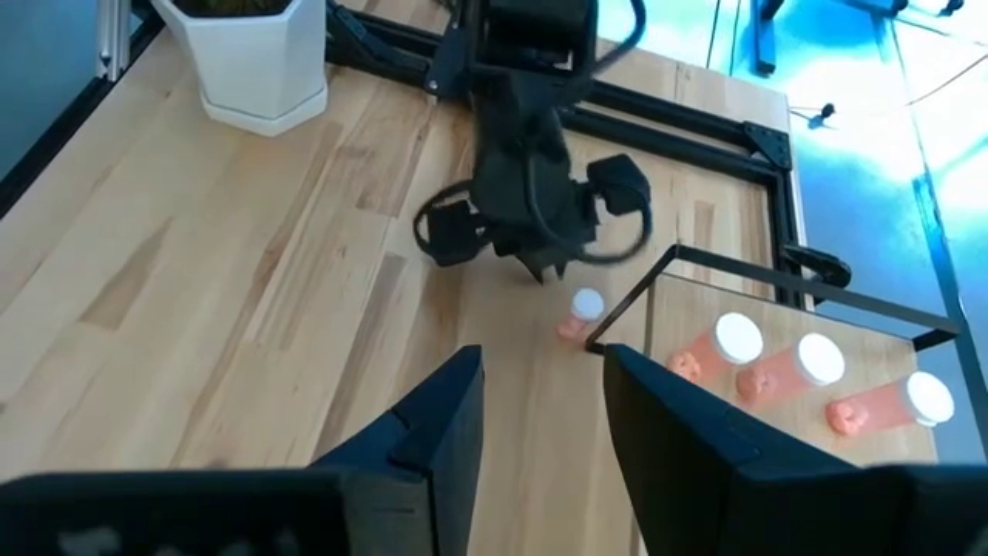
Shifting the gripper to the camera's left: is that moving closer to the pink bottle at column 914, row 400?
no
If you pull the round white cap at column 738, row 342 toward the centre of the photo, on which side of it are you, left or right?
left
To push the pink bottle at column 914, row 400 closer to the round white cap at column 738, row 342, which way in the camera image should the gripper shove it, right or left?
left
